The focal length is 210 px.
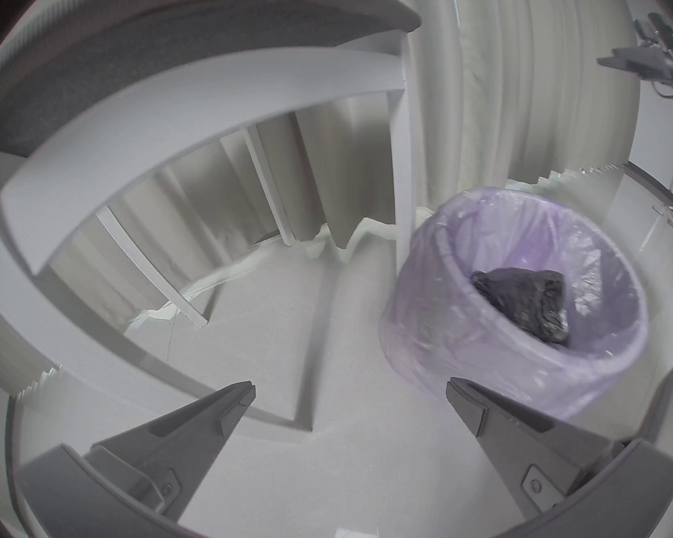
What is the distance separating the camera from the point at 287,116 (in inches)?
15.07

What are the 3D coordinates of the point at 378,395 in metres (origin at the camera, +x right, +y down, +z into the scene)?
(0.066, 0.198, 0.291)

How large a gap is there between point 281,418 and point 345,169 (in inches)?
20.35

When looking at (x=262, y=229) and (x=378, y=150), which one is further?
(x=262, y=229)

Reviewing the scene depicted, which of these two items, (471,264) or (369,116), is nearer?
(471,264)

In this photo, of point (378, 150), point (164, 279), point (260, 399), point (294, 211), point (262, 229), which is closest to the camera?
point (260, 399)

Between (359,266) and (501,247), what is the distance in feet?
1.03

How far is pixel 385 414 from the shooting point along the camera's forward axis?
0.878 ft

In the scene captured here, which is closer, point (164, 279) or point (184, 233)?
point (164, 279)

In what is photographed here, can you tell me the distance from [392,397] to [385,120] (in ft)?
1.73

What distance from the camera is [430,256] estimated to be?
177 millimetres

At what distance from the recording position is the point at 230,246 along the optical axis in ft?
1.85

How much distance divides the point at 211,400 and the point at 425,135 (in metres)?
0.61

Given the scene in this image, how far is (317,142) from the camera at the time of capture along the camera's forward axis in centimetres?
37.4

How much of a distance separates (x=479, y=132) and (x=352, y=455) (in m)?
0.74

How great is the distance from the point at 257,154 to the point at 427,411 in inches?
23.58

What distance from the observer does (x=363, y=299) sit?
1.407 feet

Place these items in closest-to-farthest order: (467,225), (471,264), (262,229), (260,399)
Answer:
(467,225) < (471,264) < (260,399) < (262,229)

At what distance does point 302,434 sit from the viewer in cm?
26.6

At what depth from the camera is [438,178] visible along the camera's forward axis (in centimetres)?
49.6

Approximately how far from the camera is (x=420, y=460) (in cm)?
20.8

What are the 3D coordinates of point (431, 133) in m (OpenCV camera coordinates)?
(0.229, -0.336, 0.435)

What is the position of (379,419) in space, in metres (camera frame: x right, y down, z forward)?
(0.063, 0.224, 0.264)
